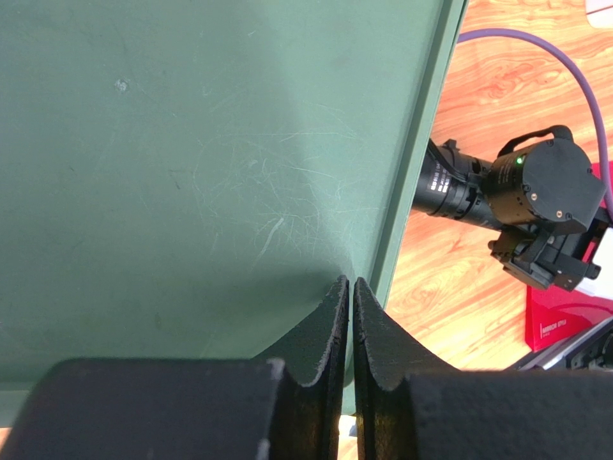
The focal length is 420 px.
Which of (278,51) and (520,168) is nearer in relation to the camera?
(278,51)

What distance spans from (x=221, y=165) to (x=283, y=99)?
29 mm

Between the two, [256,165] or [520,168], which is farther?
[520,168]

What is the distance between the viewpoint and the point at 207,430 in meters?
0.030

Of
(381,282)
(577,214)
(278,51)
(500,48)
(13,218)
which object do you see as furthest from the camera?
(500,48)

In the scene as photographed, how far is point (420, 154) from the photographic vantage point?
156mm

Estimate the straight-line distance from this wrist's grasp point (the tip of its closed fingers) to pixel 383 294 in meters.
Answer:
0.015

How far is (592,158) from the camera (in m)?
0.547

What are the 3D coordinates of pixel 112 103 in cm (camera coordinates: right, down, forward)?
(-5.2, -3.4, 11.7)

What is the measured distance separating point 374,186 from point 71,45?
9.8 cm

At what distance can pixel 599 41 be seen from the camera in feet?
1.699

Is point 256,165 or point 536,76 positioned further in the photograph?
point 536,76

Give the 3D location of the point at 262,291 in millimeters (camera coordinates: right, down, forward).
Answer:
(-14, 20, 138)

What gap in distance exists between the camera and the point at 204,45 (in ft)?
0.407

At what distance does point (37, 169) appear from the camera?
11.2 cm

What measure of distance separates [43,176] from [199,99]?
0.045m

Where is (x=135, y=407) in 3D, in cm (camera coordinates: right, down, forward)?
(-1.3, 1.3, 3.2)

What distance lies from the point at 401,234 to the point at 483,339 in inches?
16.56

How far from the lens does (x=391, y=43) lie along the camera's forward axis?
5.82 inches

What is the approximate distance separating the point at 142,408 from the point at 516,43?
546 millimetres

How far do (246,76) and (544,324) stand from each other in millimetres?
565

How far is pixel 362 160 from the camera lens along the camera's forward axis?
148 mm

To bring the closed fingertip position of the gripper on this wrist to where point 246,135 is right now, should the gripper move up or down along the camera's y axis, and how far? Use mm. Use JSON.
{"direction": "up", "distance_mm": 50}

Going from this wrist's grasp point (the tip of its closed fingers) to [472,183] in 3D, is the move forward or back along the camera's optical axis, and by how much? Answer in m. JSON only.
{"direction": "forward", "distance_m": 0.174}

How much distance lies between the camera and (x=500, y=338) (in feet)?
1.704

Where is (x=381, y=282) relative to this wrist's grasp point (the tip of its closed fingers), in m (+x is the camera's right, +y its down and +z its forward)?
(0.013, -0.001, 0.005)

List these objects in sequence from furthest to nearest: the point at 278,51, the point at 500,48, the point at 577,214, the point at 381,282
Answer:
the point at 500,48, the point at 577,214, the point at 381,282, the point at 278,51
